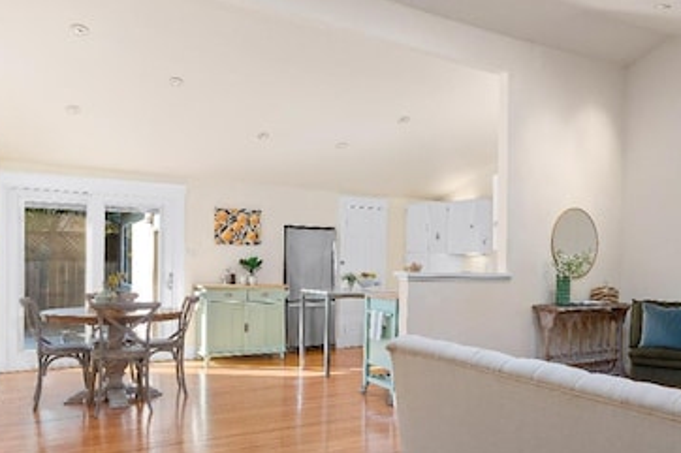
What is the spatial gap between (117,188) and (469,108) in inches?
161

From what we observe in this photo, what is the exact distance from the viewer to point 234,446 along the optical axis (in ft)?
13.1

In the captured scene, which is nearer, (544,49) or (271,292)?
(544,49)

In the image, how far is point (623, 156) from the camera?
6612mm

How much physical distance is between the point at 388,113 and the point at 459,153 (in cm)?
160

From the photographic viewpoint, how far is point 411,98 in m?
6.80

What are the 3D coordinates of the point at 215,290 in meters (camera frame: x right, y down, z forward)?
(-1.48, 0.77, 7.61)

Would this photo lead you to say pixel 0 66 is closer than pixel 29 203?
Yes

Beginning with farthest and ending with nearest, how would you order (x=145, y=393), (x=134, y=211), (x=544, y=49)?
(x=134, y=211), (x=544, y=49), (x=145, y=393)

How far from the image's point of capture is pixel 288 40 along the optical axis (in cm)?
562

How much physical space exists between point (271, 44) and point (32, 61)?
6.44 feet

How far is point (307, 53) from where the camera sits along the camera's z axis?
583 centimetres

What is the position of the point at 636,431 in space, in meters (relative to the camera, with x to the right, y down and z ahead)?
(0.85, 0.59, 1.76)

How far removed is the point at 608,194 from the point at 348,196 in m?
3.67

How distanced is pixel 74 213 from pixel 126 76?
2.20 metres

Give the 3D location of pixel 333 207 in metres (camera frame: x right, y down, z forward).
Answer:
(-0.08, -0.25, 8.93)

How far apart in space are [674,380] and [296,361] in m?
4.12

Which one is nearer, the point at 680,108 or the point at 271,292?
the point at 680,108

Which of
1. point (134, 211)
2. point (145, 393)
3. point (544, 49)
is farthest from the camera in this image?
point (134, 211)

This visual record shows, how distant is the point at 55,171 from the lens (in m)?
7.19

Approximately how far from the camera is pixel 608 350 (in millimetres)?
6103

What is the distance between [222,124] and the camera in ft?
22.6

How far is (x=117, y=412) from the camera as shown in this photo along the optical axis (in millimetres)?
4875
